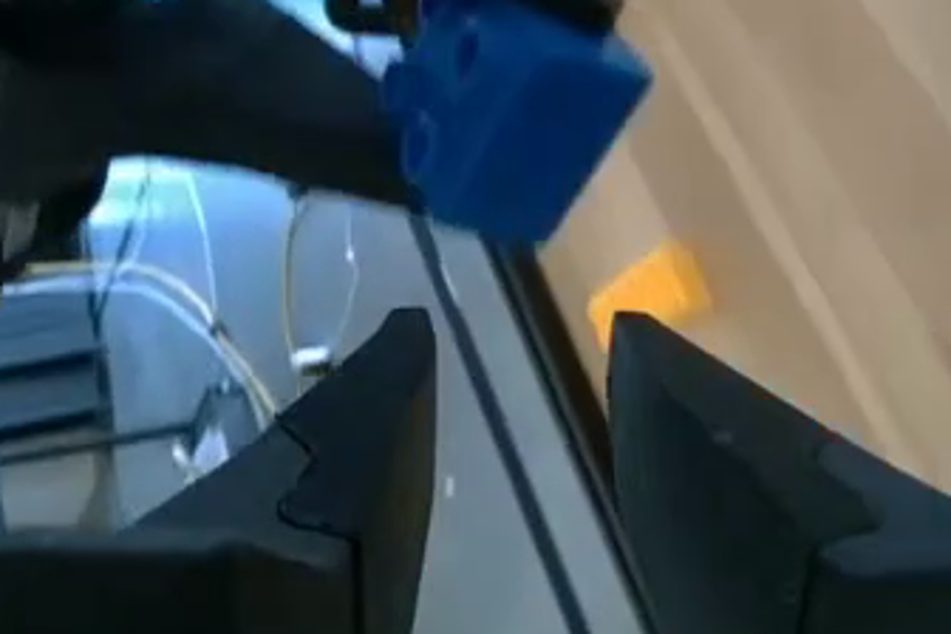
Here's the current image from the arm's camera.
Q1. If you widened the canvas to add room next to the small yellow block @ x=655, y=287 on the side away from the blue block @ x=510, y=89, which edge would you extend, right or left?
A1. Right

Q2. Would a gripper moving from the small yellow block @ x=655, y=287 to the blue block @ x=510, y=89 need to go leftward in the frame?
A2. Yes

Q3. If the camera moved only as far as the blue block @ x=510, y=89 is away, would it still fall short of the small yellow block @ x=655, y=287?
A3. Yes

Q4. Rotate this image 180 degrees: would the blue block @ x=510, y=89 then appear higher than the small yellow block @ x=655, y=287?
A4. No

